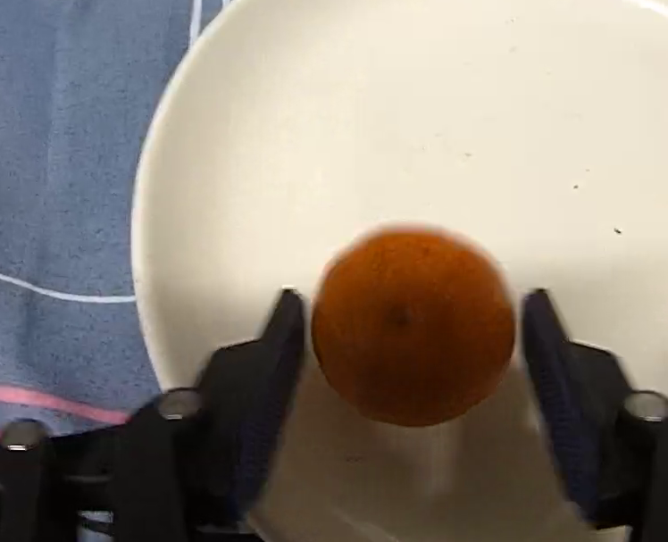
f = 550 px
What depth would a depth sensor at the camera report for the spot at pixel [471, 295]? 0.110m
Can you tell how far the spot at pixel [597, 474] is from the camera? 0.069m
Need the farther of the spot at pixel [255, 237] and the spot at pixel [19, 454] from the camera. the spot at pixel [255, 237]
